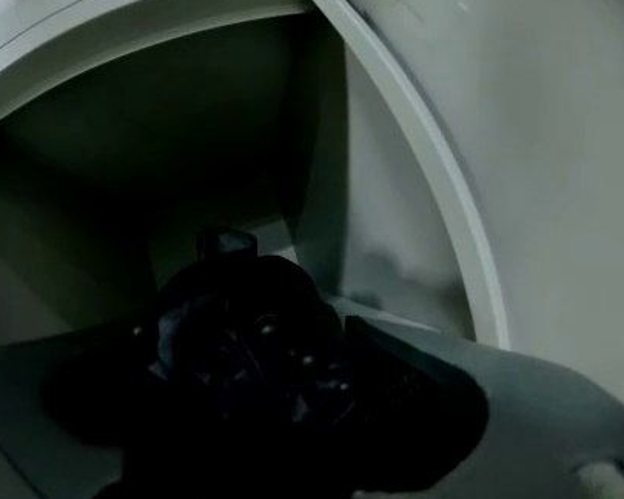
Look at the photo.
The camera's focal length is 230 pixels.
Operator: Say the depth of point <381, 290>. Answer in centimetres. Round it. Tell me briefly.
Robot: The camera's distance to point <381, 290> comes out to 19 cm.
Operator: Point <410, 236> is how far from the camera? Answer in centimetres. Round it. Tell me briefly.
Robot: Point <410, 236> lies at roughly 13 cm from the camera.
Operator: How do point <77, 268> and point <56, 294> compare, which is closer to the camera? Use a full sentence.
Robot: Of point <77, 268> and point <56, 294>, the one in front from the camera's view is point <56, 294>.
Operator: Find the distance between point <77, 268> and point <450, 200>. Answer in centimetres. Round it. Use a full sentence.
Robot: Measured point to point, point <77, 268> and point <450, 200> are 32 cm apart.
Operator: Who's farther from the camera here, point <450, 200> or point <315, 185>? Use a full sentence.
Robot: Of point <450, 200> and point <315, 185>, the camera is farther from point <315, 185>.
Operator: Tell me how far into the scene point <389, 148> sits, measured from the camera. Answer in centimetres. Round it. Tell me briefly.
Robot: Looking through the camera, point <389, 148> is about 12 cm away.
